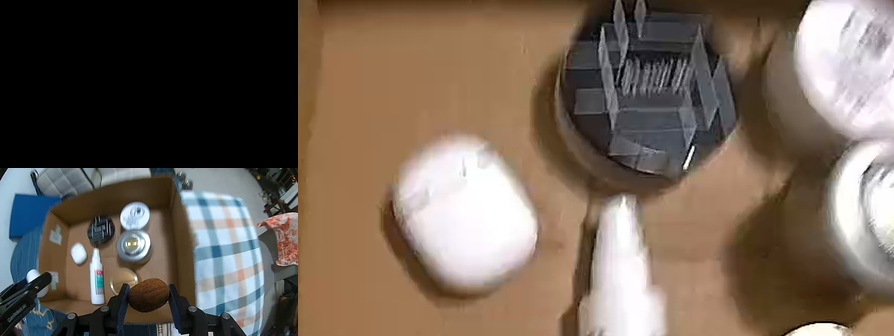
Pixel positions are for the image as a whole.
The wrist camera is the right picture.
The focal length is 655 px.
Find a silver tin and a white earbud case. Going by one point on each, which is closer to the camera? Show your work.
Silver tin: pixel (881, 222), depth: about 21.5 cm
White earbud case: pixel (463, 213), depth: about 24.8 cm
Depths: 21.5 < 24.8
Closer to the camera: silver tin
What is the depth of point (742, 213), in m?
0.285
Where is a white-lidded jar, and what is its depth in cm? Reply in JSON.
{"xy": [849, 62], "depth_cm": 24.5}
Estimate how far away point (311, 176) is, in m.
0.266
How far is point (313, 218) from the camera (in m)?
0.262
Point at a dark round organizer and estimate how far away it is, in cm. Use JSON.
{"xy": [647, 99], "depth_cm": 25.6}
